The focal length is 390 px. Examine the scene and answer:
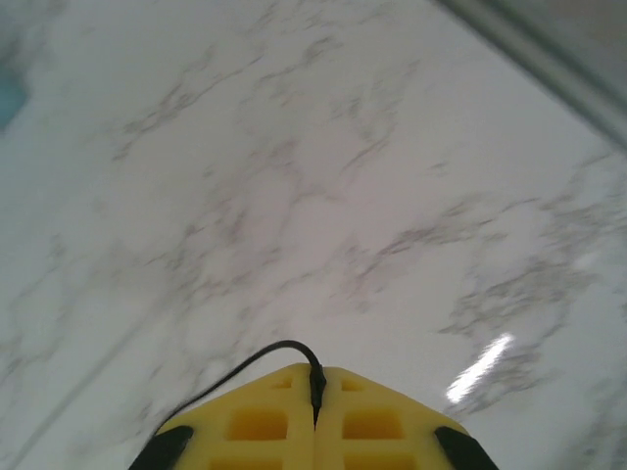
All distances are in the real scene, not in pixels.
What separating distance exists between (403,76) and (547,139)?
9.1 cm

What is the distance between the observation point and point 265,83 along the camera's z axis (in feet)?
0.781

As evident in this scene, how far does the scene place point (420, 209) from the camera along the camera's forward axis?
0.227 metres

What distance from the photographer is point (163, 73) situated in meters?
0.245

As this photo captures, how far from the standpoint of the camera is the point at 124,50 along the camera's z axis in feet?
0.812

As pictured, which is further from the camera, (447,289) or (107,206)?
(107,206)

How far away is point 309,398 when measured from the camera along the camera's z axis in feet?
0.242

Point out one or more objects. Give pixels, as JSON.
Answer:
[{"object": "black cable", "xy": [317, 385]}]

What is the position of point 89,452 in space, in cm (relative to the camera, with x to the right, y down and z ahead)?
(-14.3, 13.7, 24.4)

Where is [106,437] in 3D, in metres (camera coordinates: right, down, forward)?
(-0.132, 0.127, 0.243)

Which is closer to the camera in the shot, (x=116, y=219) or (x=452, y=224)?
(x=452, y=224)

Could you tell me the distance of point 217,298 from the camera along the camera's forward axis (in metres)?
0.238

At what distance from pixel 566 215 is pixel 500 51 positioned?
0.104m

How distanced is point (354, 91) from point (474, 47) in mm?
75

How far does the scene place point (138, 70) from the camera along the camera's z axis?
0.246m

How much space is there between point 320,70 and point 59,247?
20.2cm

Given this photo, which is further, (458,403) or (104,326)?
(104,326)

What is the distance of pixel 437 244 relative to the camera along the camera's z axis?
22.6cm
